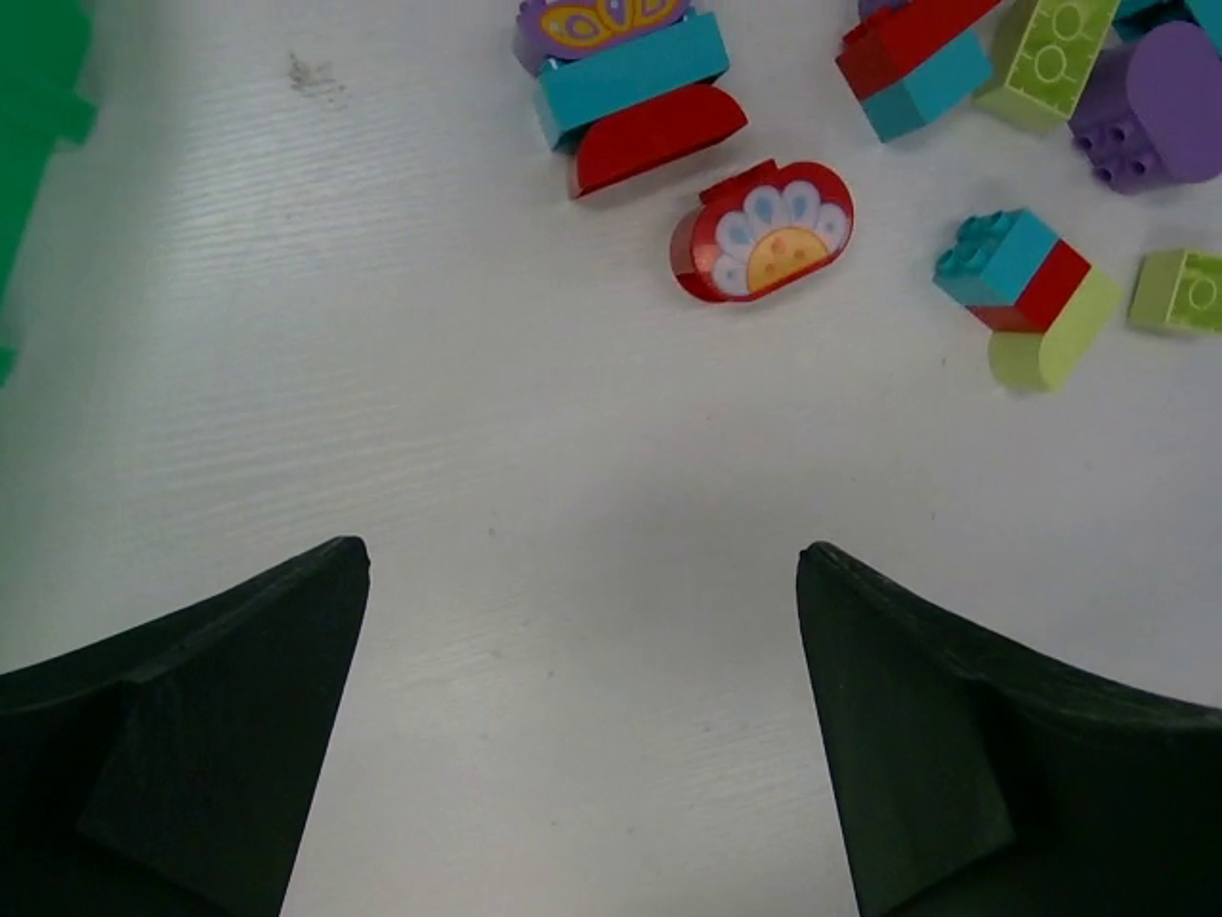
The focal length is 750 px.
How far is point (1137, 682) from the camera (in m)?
0.368
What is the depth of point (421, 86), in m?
0.264
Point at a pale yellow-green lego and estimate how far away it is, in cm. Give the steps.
Position in the image: (1051, 39)
Endpoints: (997, 35), (1089, 72)
Apparent span = √((1089 - 997)² + (72 - 35)²) = 99 px
Actual span ≈ 3.7 cm
Distance from the camera = focal length · actual span / apparent span = 750 · 3.7 / 99 = 28.0 cm
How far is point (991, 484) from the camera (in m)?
0.332
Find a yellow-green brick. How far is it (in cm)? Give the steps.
Position in the image: (1177, 297)
Endpoints: (1175, 251), (1175, 329)
Apparent span = 329 - 251 = 78 px
Actual span ≈ 3.2 cm
Distance from the camera = focal length · actual span / apparent span = 750 · 3.2 / 78 = 30.8 cm
